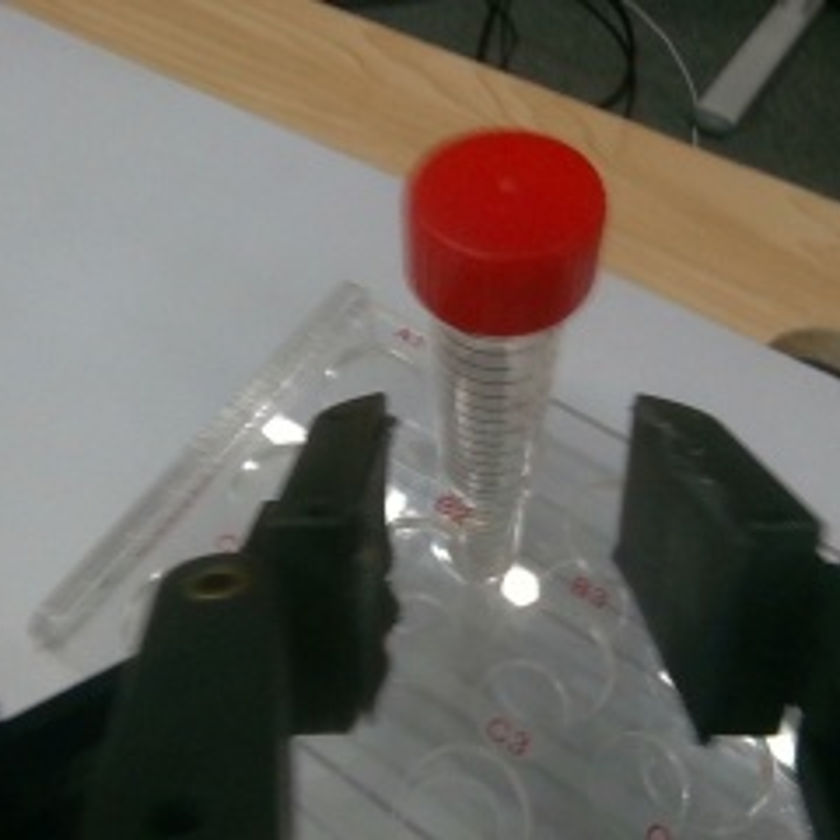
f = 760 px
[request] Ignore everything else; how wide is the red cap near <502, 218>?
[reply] 0.019 m.
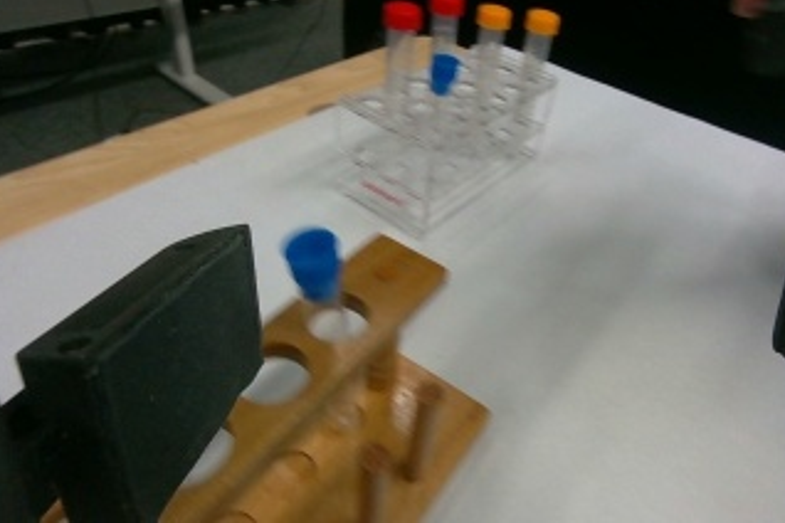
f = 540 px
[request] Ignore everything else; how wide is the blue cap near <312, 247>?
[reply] 0.015 m.
